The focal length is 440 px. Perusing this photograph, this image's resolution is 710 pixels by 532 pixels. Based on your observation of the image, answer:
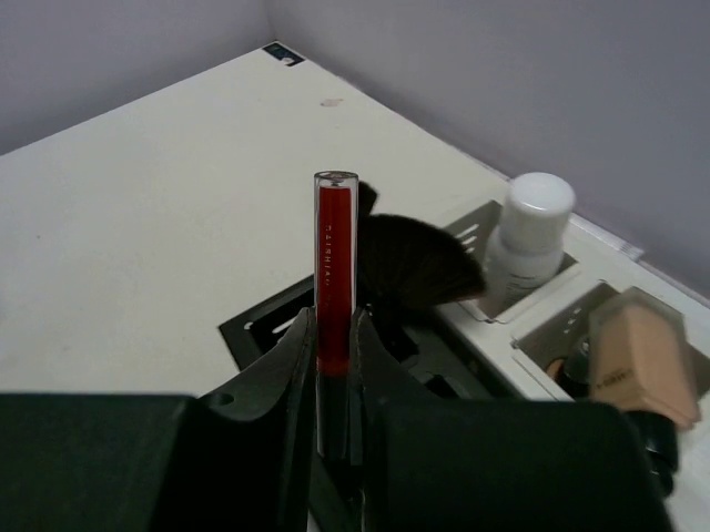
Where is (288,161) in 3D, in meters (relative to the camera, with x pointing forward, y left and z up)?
(0.583, 0.089, 0.149)

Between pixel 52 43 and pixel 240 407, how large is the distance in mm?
852

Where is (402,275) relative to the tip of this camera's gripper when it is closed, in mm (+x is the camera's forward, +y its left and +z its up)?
(87, -32, 15)

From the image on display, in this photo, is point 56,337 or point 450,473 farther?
point 56,337

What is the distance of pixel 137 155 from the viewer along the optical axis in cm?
63.3

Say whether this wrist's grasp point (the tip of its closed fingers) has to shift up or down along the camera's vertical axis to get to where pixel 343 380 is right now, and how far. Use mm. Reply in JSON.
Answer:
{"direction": "down", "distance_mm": 19}

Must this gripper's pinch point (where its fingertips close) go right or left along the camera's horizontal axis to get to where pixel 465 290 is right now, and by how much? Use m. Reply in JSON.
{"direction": "right", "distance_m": 0.065}

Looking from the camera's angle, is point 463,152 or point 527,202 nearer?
point 527,202

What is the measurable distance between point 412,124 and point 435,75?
0.241ft

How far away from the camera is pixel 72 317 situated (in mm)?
453

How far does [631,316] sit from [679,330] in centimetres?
2.4

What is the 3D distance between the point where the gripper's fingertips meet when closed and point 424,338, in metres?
0.109

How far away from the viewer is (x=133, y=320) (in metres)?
0.442

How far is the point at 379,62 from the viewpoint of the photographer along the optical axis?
63.4 cm

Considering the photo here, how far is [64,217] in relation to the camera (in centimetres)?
56.1

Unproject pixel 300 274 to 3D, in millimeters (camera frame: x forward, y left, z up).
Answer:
(456, 58, -2)

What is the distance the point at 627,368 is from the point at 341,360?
14.4 centimetres

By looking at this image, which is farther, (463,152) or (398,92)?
(398,92)

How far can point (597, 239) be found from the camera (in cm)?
44.4

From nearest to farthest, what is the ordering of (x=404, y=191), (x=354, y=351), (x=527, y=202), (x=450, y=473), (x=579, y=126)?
(x=450, y=473) < (x=354, y=351) < (x=527, y=202) < (x=579, y=126) < (x=404, y=191)

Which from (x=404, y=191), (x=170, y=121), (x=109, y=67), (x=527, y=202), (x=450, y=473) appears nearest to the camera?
(x=450, y=473)

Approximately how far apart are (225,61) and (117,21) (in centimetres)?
17.9

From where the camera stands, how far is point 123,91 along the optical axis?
771 millimetres

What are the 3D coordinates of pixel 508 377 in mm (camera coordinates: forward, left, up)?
(227, -80, -55)

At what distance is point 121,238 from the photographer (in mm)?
522

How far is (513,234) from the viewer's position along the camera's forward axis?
0.243 metres

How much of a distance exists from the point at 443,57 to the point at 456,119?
0.077m
